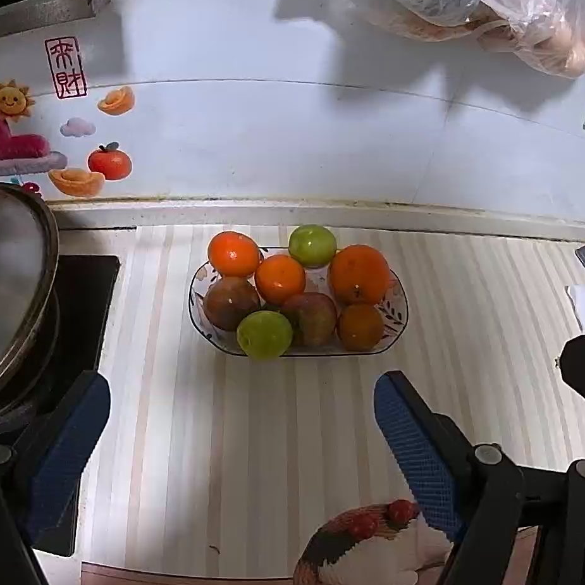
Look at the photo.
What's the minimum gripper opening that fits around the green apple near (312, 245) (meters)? 0.060m
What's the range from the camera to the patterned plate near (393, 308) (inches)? 18.8in
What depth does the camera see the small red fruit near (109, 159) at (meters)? 0.492m
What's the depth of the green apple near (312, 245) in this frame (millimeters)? 470mm
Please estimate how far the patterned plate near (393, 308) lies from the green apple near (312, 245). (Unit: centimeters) 13.7cm
